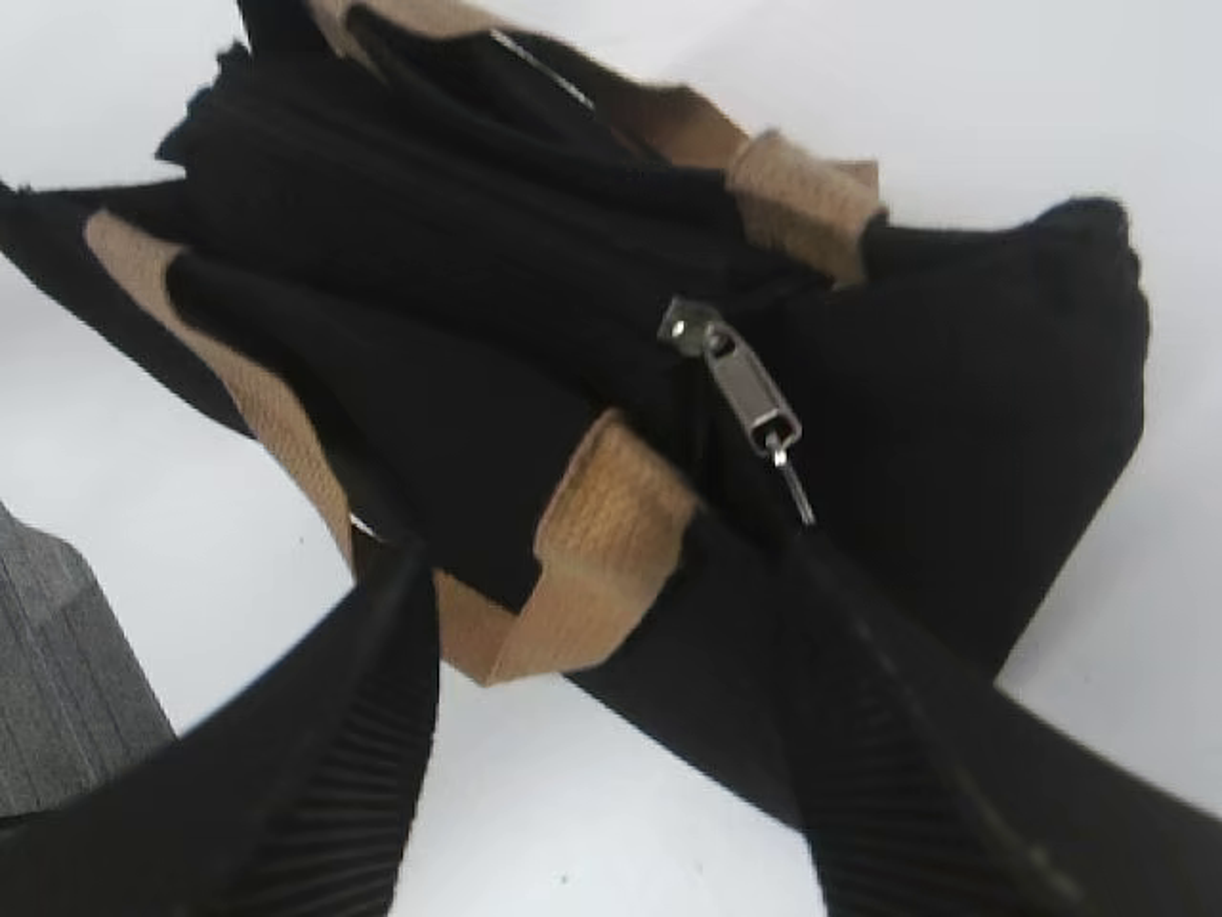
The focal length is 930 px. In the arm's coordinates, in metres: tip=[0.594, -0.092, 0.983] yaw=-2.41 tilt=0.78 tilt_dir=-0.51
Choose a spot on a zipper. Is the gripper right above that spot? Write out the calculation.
Zipper: pixel (694, 329)
Where the gripper would land: (787, 678)
Offset right in the image: about 0.006 m (as if seen from straight overhead; perspective puts the point's pixel left of the landing spot)
Offset up in the image: about 0.053 m
Image right, in the arm's axes = (cos(yaw), sin(yaw)) = (cos(-2.41), sin(-2.41)) = (-0.744, -0.668)
Image up, in the arm's axes = (-sin(yaw), cos(yaw)) = (0.668, -0.744)
Move = offset right * image right + offset up * image up = 0.006 * (-0.744, -0.668) + 0.053 * (0.668, -0.744) = (0.031, -0.043) m
New position = tip + move = (0.594, -0.092) + (0.031, -0.043) = (0.625, -0.135) m
Distance to move = sqrt(0.031^2 + (-0.043)^2) = 0.053 m
Lined up (within 0.02 m)? 0.053 >= 0.02, so no
